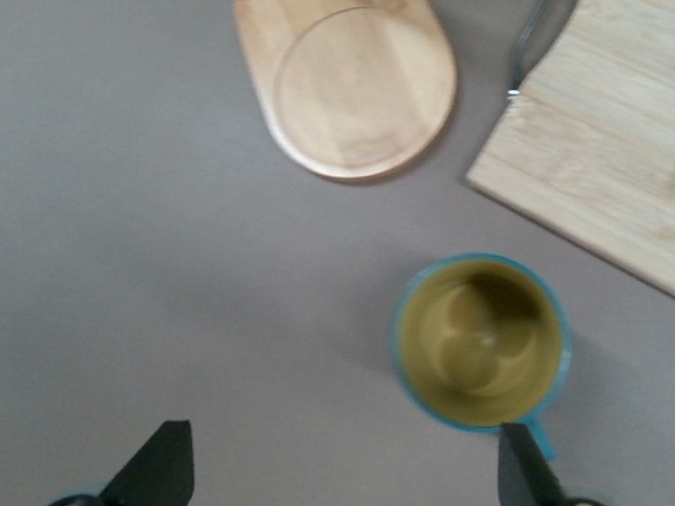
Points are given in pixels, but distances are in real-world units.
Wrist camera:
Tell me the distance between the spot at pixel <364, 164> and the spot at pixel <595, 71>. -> 15.9 cm
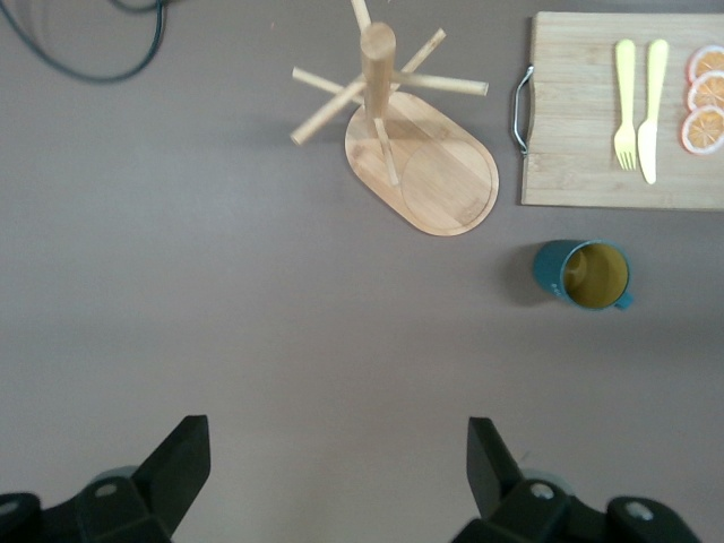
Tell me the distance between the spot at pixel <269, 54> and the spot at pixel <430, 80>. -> 32.3 cm
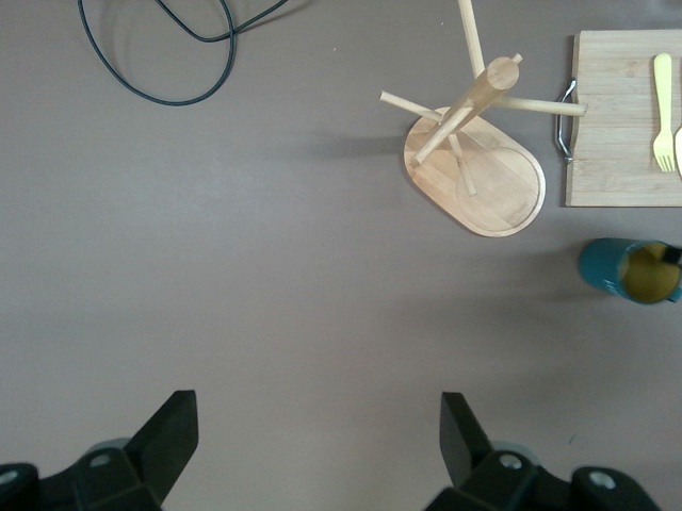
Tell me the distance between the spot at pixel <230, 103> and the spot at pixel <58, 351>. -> 46.9 cm
